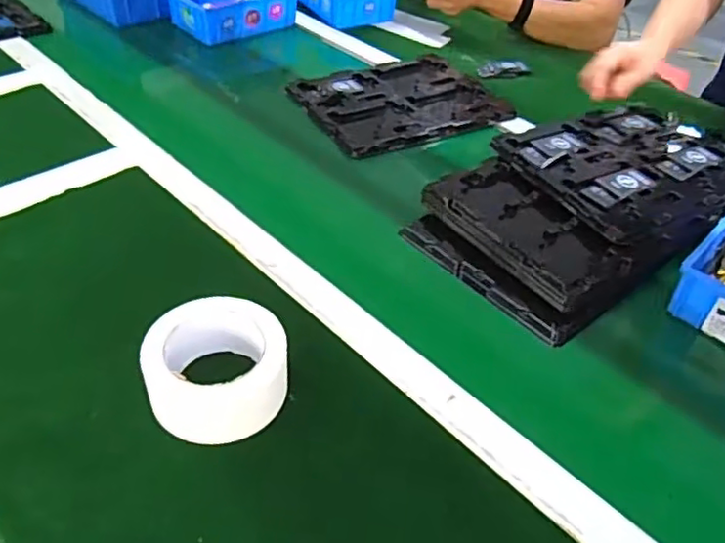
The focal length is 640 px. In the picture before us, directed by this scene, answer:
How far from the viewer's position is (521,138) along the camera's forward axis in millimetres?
810

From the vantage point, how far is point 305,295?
2.025 feet

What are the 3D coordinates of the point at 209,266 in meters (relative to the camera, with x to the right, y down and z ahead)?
(-0.158, -0.006, 0.658)

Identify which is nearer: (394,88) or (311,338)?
(311,338)

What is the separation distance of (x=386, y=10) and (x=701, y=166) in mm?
647

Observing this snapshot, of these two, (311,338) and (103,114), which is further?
(103,114)

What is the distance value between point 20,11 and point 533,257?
97.8 cm

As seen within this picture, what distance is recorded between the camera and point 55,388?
0.546 metres

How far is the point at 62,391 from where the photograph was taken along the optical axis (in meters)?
0.545

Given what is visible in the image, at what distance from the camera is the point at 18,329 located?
587mm

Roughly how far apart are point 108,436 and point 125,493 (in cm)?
5.8

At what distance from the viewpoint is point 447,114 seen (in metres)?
0.919

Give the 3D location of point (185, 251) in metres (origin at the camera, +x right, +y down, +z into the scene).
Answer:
(-0.187, -0.021, 0.672)

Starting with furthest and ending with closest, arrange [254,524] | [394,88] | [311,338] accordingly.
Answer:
1. [394,88]
2. [311,338]
3. [254,524]

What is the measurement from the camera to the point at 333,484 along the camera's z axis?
19.28 inches

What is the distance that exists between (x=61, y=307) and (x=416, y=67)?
67.4 cm

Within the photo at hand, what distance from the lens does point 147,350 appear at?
498 millimetres

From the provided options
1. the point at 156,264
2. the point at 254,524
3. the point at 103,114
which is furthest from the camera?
the point at 103,114

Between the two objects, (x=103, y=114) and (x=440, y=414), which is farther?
(x=103, y=114)

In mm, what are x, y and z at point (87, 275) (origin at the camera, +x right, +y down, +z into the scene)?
(-279, 4, 647)

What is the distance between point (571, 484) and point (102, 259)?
19.60 inches

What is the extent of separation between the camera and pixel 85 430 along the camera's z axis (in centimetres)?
51.9

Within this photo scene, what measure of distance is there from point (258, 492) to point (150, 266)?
28.7 cm
